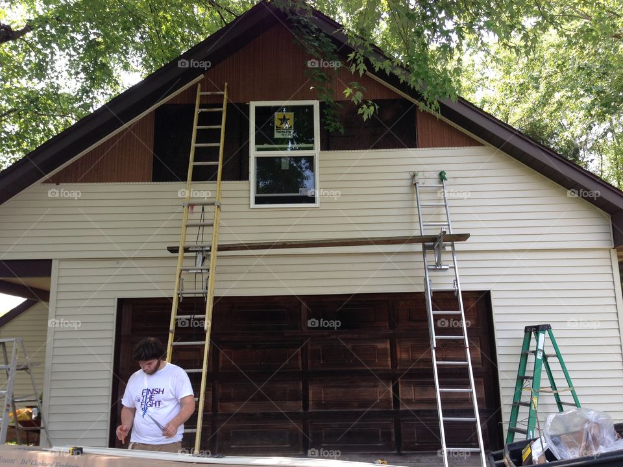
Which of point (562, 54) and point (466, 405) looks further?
point (562, 54)

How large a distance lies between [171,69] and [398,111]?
3.39 meters

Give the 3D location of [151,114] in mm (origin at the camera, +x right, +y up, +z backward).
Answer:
(-2452, 1825, -8562)

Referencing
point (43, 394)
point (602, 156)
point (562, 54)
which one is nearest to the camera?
point (43, 394)

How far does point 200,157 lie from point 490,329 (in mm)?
4976

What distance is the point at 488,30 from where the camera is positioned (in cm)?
705

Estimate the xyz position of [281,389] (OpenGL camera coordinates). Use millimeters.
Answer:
(-433, -2239, -8016)

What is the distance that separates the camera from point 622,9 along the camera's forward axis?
14352mm

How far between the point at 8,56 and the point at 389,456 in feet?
39.8

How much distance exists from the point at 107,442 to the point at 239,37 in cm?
605

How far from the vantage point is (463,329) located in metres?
6.96

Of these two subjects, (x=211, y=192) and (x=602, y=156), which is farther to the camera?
(x=602, y=156)

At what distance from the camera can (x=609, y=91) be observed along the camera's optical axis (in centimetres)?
1534

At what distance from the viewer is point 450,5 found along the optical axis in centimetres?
725

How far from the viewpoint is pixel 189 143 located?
852cm

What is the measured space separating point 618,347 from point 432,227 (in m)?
3.02

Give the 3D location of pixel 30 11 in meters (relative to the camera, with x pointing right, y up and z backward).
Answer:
(-6.62, 5.24, -13.17)

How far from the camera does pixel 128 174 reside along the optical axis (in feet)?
27.4

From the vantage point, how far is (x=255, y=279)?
26.5 ft

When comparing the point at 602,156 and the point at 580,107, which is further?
the point at 602,156

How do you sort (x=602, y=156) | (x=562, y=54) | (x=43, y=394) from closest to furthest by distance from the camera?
(x=43, y=394) < (x=562, y=54) < (x=602, y=156)

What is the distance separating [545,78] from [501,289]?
12.0m

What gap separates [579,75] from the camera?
1560cm
